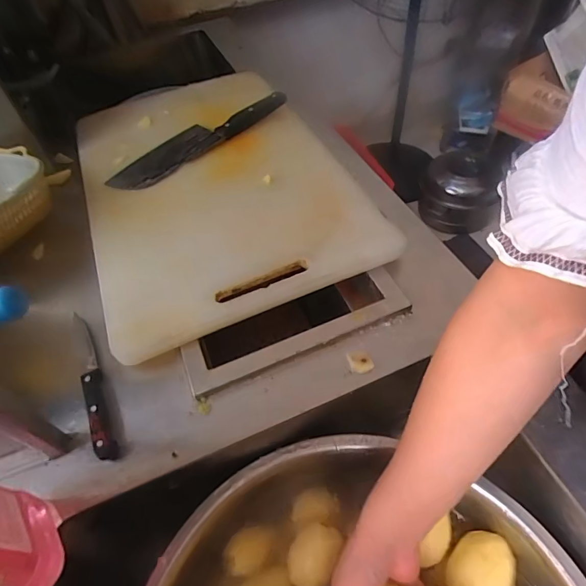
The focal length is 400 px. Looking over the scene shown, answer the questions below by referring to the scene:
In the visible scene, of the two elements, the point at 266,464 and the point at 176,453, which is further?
the point at 266,464

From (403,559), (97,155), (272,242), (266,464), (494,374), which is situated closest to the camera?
(494,374)

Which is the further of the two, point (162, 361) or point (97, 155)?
point (97, 155)

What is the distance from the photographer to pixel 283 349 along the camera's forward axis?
1.363 ft

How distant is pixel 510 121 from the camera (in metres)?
1.336

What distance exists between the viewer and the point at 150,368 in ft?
1.439

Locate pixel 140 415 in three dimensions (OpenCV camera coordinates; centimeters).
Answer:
(-14.9, 12.0, 39.6)

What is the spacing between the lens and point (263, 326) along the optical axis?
487mm

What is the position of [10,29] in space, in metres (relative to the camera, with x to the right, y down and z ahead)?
(-0.580, -0.541, 0.832)

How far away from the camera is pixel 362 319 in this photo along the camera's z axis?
0.426 m

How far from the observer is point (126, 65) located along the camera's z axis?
3.295 ft

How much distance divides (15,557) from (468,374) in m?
0.327

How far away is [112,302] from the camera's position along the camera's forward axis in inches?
17.29

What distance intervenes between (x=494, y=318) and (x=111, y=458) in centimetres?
34.2

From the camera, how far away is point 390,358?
410 millimetres

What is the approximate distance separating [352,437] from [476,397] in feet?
0.567

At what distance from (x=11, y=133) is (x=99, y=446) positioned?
495mm

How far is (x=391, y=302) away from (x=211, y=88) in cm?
56.1

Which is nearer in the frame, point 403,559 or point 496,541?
point 403,559

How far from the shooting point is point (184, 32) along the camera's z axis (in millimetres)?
1013

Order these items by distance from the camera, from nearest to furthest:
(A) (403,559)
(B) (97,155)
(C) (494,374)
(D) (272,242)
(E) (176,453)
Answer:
(C) (494,374) → (A) (403,559) → (E) (176,453) → (D) (272,242) → (B) (97,155)

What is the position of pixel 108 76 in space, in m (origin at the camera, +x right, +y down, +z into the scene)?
(-0.442, -0.520, 0.973)

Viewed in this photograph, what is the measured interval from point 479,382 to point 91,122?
69.9 cm
